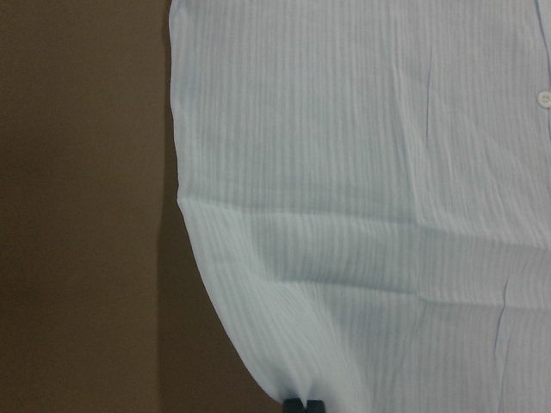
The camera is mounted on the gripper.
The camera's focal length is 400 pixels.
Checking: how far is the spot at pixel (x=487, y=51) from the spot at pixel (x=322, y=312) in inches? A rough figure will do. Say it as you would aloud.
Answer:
Nine inches
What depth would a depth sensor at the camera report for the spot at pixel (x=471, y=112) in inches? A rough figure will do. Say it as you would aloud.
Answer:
Eleven inches
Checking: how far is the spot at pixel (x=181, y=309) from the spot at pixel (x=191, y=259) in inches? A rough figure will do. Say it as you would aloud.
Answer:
One inch
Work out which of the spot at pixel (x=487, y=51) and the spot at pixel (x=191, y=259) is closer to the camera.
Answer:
The spot at pixel (x=191, y=259)
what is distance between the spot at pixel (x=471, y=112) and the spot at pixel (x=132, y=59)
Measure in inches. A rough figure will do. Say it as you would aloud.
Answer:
Nine inches
